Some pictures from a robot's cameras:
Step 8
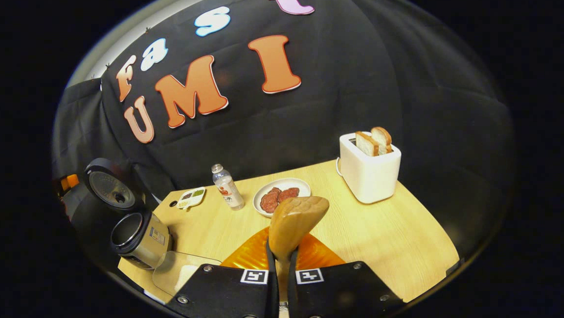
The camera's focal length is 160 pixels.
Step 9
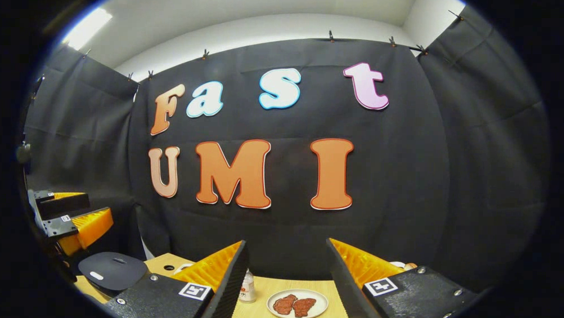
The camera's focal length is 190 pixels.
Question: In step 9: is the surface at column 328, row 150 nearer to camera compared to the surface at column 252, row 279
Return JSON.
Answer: {"answer": false}

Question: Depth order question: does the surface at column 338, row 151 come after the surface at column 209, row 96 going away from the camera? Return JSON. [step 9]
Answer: {"answer": false}

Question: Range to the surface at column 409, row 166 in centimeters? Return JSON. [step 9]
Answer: {"answer_cm": 62}

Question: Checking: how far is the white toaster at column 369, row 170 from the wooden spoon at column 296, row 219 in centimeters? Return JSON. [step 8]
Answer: {"answer_cm": 32}

